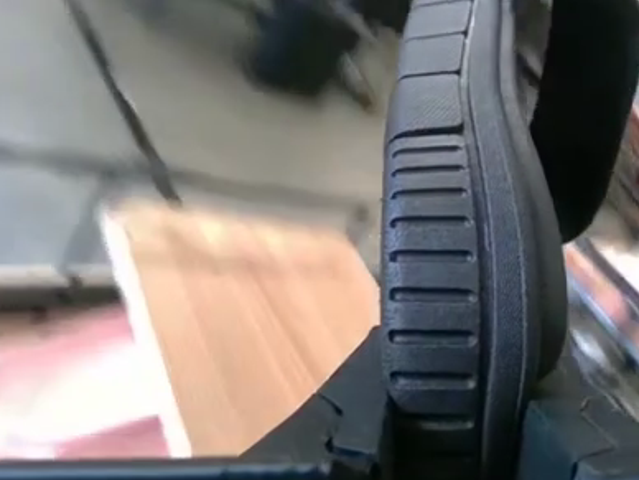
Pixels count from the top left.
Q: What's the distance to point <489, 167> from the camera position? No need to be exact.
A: ~8 centimetres
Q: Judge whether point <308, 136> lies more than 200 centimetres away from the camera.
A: yes
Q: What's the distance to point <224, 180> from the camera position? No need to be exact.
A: ~243 centimetres
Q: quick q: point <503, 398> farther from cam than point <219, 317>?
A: no
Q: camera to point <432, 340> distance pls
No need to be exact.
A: ~8 centimetres
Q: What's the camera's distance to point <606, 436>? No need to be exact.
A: ~6 centimetres
